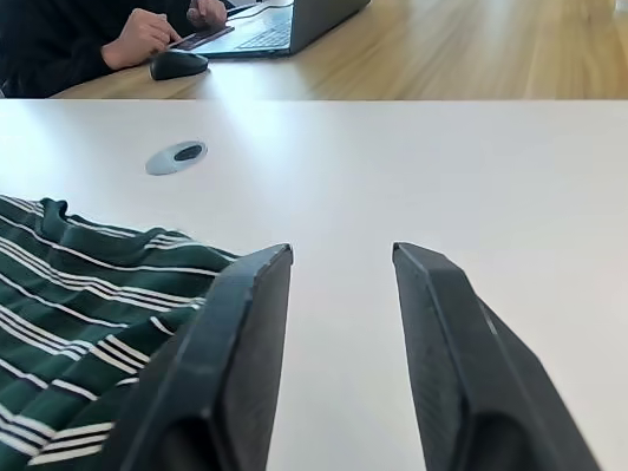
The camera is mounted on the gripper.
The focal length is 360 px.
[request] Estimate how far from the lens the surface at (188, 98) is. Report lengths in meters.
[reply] 0.54 m.
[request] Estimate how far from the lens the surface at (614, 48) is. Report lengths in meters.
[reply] 0.35 m.
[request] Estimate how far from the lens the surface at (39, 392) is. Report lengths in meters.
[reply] 0.18 m.
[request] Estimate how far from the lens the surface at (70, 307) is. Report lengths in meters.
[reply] 0.22 m.
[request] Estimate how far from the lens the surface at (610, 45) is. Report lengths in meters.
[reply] 0.36 m.
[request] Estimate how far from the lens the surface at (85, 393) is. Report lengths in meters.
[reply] 0.17 m.
